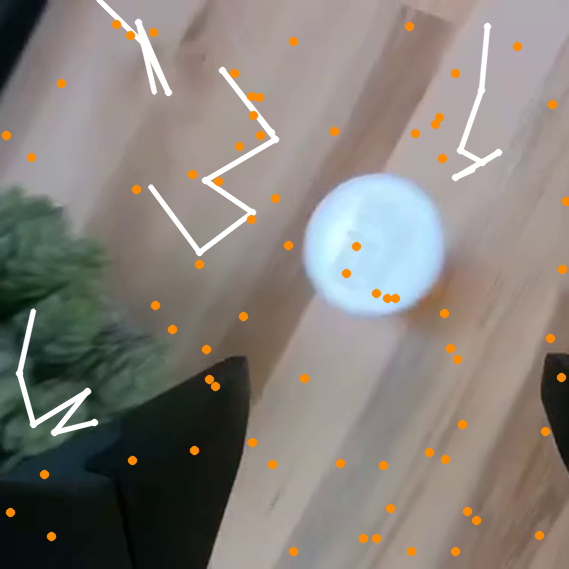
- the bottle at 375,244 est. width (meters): 0.046
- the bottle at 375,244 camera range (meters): 0.168
